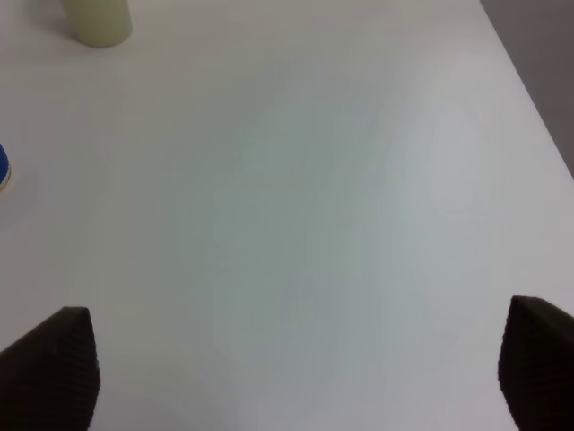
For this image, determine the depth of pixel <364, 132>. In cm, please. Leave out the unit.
46.1
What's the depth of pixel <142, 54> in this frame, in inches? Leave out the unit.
20.3
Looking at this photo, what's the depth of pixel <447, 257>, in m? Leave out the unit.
0.384
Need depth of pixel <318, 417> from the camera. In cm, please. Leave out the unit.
31.3
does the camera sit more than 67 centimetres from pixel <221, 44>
no
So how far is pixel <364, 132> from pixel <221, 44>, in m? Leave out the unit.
0.174
